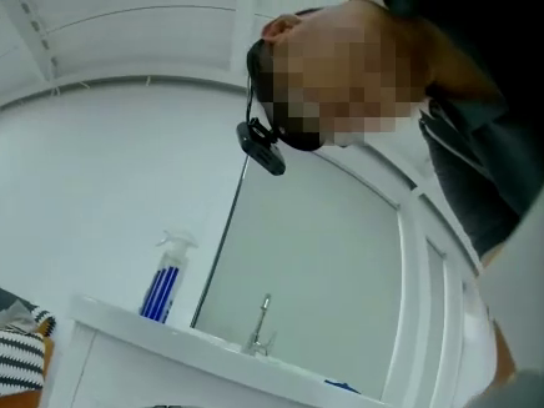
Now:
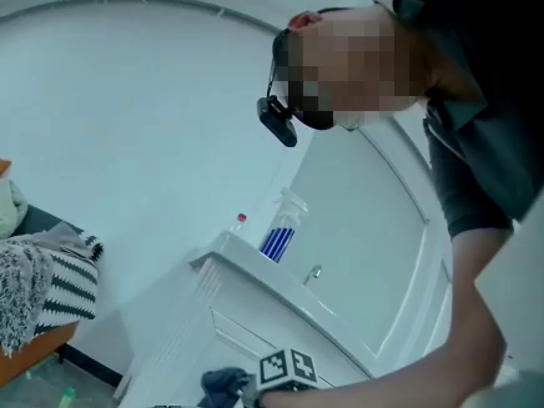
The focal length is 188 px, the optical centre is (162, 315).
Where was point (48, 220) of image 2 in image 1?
[9, 300]
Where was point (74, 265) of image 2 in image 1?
[11, 340]
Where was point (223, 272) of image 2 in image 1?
[88, 334]
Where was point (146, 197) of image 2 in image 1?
[87, 269]
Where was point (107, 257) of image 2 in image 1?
[60, 330]
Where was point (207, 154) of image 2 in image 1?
[138, 217]
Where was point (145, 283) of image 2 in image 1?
hidden
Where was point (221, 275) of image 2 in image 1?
[86, 337]
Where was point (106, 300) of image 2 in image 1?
[63, 370]
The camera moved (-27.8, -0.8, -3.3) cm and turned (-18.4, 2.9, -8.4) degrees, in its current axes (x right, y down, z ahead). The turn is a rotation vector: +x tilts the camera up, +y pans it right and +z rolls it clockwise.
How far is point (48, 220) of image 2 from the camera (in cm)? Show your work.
In image 1: (9, 300)
Lens distortion: too large to triangulate
Estimated depth ~ 76.3 cm
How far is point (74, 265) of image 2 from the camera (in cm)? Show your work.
In image 1: (11, 340)
Lens distortion: too large to triangulate
Estimated depth ~ 55.0 cm
